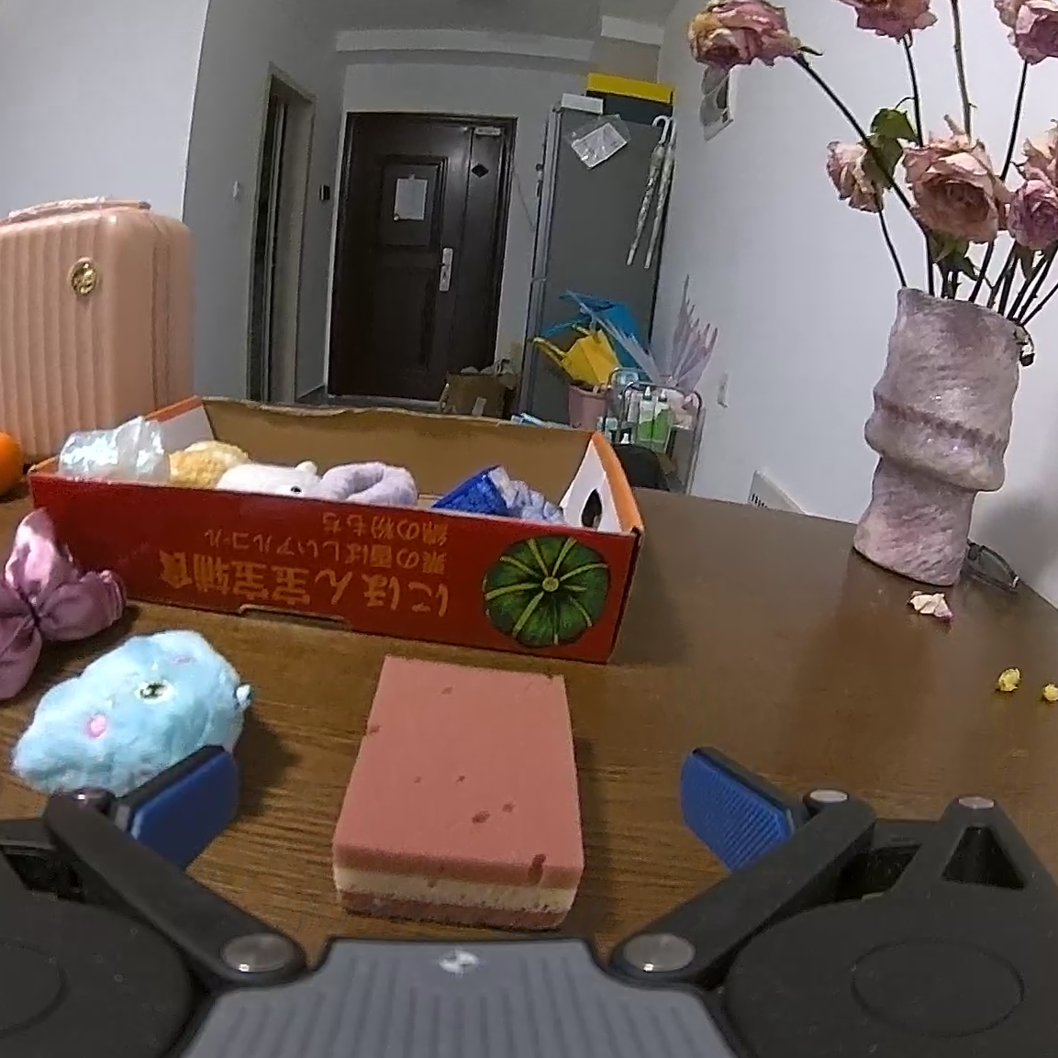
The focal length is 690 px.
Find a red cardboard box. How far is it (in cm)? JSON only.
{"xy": [367, 573], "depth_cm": 32.2}
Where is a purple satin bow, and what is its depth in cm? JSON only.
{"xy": [10, 610], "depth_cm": 25.7}
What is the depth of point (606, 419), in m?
2.330
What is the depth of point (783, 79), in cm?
118.1
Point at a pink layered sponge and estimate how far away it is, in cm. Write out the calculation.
Position in the image: (464, 781)
Edge pixels: (349, 781), (581, 809)
Span in the image = sqrt((581 - 349)^2 + (809 - 781)^2) = 234 px
True span: about 7.0 cm
Depth = focal length * true span / span in the image = 690 * 7.0 / 234 = 20.6 cm
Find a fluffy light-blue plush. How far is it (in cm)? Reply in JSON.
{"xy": [135, 707], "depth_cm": 20.5}
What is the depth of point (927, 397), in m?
0.433
